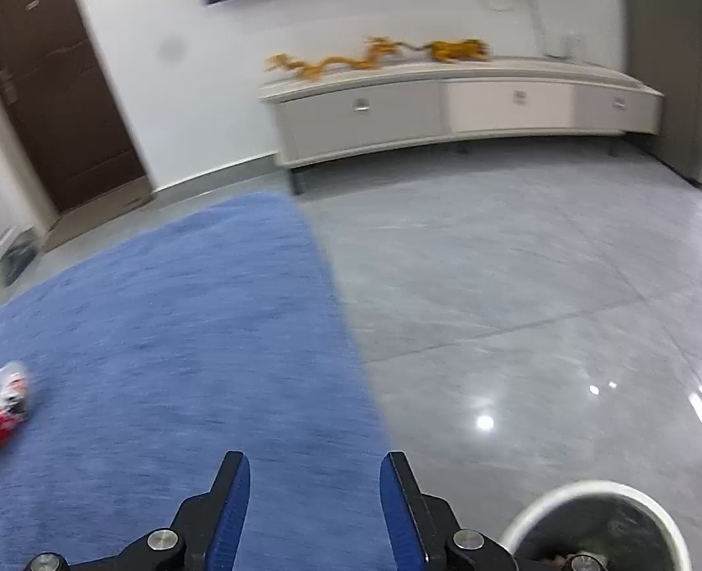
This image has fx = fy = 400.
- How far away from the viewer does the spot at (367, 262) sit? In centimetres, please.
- 108.2 cm
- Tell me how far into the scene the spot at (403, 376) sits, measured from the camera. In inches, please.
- 30.5 in
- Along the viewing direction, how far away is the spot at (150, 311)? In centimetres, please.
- 30.6 cm
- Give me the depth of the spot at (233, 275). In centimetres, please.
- 32.2 cm
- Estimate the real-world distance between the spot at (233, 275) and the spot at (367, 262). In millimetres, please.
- 775 mm
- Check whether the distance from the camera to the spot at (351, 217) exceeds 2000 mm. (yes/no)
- no
